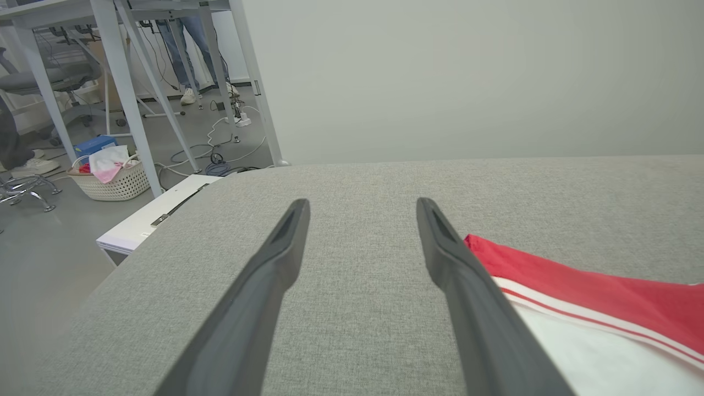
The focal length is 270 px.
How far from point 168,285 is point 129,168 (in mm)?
1142

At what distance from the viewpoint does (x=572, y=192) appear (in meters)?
0.310

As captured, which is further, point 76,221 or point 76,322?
point 76,221

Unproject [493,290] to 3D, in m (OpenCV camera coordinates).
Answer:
(0.036, 0.026, 0.066)

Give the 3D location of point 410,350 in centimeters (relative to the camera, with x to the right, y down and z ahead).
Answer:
(4.1, 11.5, 18.7)

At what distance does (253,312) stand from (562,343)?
7.50 inches

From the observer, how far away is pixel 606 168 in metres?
0.357

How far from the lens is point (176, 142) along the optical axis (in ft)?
5.580

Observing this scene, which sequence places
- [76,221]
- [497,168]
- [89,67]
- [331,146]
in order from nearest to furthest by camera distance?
[497,168]
[331,146]
[76,221]
[89,67]

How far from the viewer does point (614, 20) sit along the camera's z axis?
0.469m

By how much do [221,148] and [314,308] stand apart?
1532mm

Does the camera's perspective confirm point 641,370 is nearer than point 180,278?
Yes

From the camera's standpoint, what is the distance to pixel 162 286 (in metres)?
0.265

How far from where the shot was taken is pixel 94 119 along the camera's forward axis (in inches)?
83.77

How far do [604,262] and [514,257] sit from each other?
0.290ft

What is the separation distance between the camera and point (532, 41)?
0.509m

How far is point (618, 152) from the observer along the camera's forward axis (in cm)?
60.6
